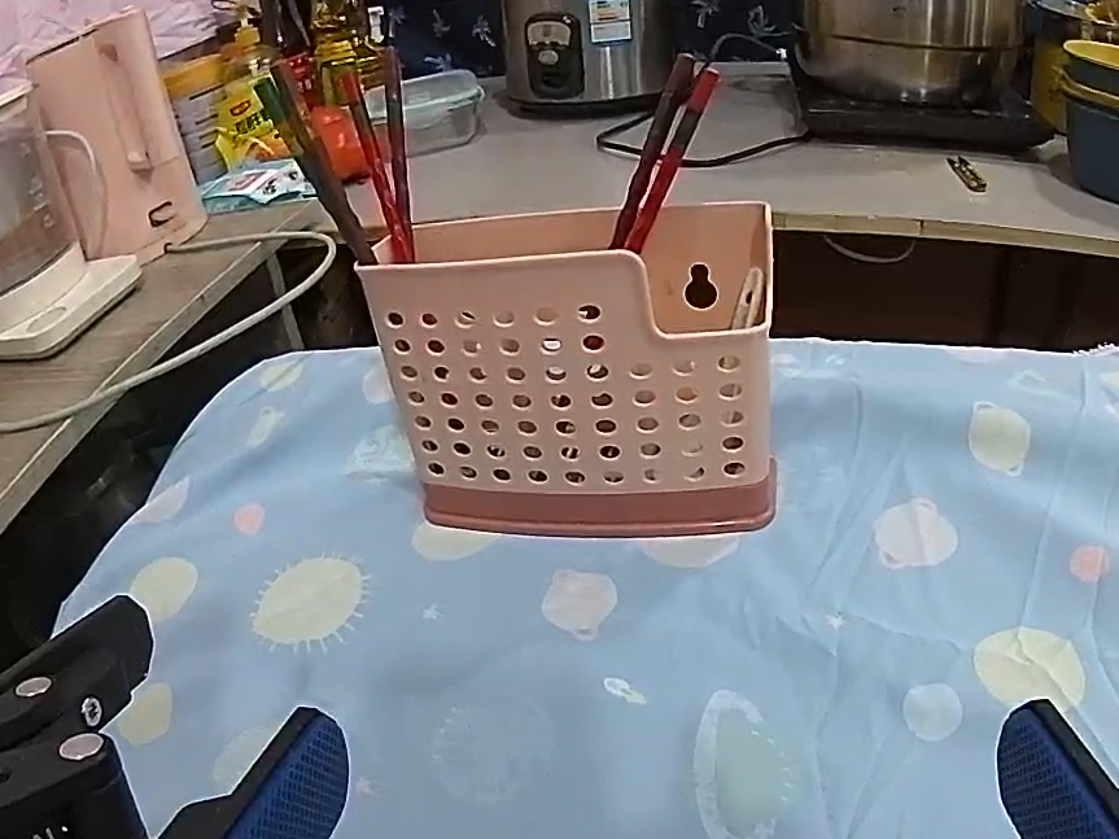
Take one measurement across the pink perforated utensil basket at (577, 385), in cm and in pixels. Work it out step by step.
Actual size ≈ 15.9 cm
Edges: (563, 211), (577, 535)
Apparent size = √((577 − 563)² + (535 − 211)²) = 324 px
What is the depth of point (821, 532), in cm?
38.7
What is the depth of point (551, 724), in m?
0.32
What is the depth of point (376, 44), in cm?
92.7
